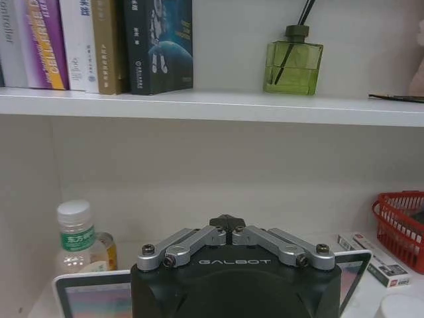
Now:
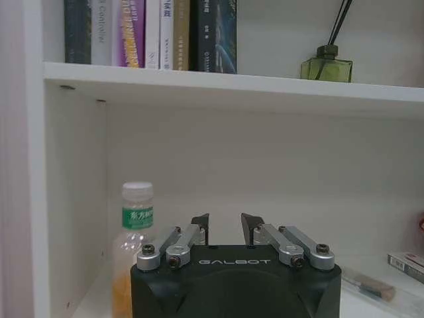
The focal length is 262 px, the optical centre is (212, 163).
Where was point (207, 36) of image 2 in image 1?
[137, 42]
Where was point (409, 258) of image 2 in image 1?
[356, 240]
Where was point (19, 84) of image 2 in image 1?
out of view
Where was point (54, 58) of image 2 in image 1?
out of view
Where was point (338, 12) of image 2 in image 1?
out of view
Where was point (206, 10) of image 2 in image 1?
[134, 7]
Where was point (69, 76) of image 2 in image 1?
out of view
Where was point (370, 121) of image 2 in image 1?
hidden
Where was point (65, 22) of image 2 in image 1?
out of view
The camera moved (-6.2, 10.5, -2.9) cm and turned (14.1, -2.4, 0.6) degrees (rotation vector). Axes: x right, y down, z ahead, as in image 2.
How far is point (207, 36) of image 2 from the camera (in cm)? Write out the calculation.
In image 1: (137, 42)
Lens distortion: small
Corrected for the turn = (137, 42) rotated by (-14.1, 2.4, -0.6) degrees = (153, 115)
Parallax in y = 115 - 36 = 79 px
Pixels from centre = 115 - 163 = -48 px
Depth = (focal length * move down - pixels from centre * move ahead) / parallax = (262 * 10.5 - (-48) * (-2.9)) / 79 = (2751 - 139.2) / 79 = 2611.8 / 79 = 33.1 cm
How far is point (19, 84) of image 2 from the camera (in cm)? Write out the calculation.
In image 1: out of view, so can't triangulate
Estimated depth: about 47.5 cm
